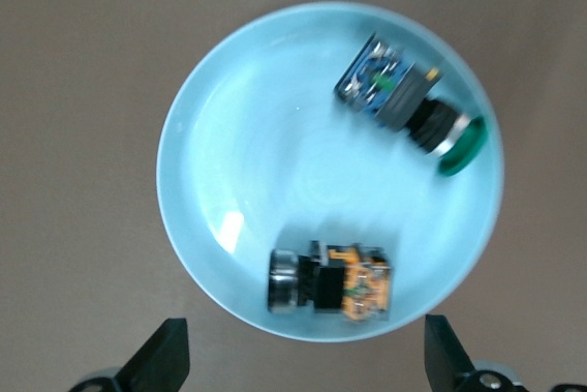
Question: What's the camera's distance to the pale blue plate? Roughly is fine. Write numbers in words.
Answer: Twenty-three centimetres

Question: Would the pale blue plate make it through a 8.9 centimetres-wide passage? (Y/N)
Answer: N

